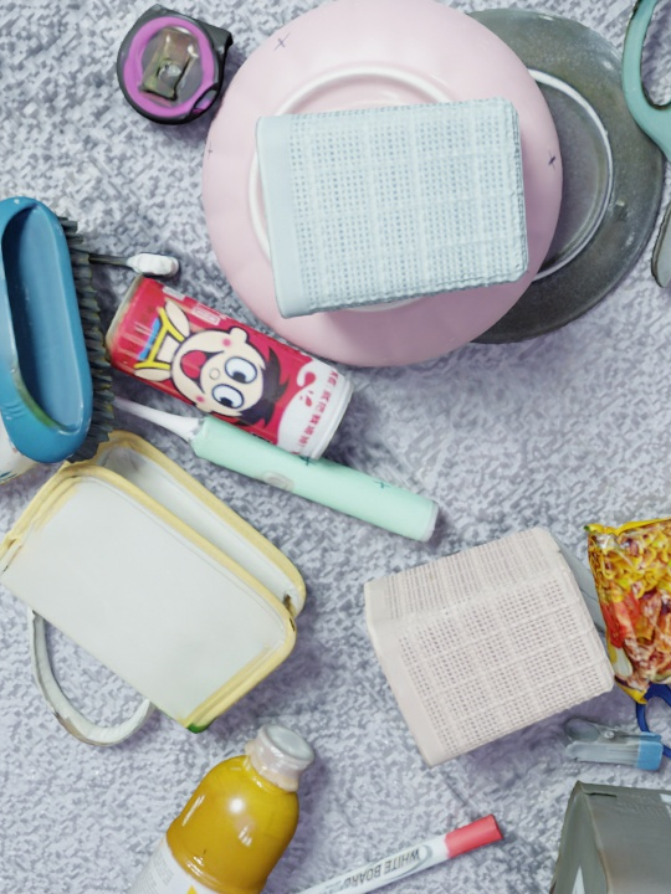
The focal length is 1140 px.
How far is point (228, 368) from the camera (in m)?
0.602
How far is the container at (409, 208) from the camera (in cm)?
52.6
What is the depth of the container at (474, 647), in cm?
63.7
